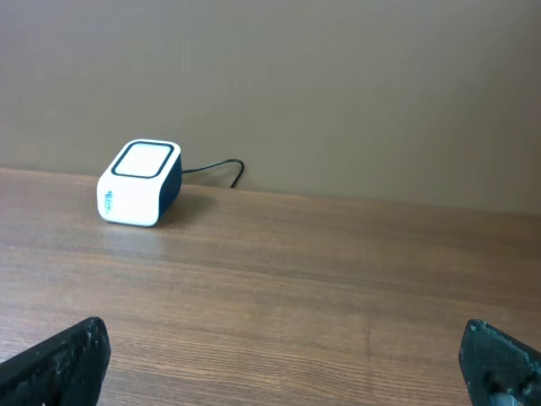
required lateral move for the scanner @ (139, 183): Left
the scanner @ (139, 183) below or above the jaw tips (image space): Above
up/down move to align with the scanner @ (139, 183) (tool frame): Down 11.0 centimeters
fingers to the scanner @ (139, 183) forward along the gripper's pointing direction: 38.5 centimeters
